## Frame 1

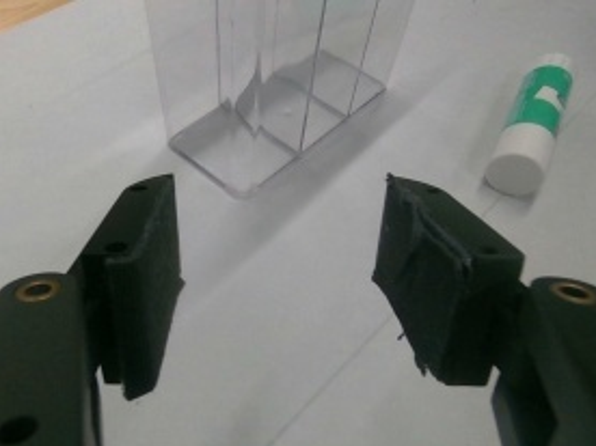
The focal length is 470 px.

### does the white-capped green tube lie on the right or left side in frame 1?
right

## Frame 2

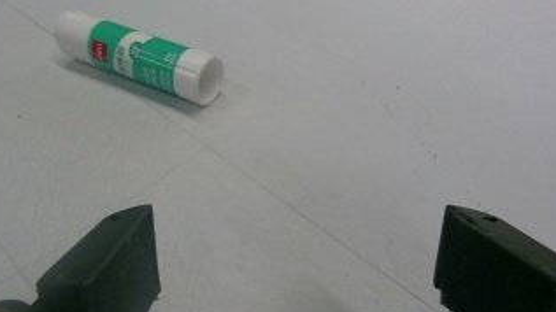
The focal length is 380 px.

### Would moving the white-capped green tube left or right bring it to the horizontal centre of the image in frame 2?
right

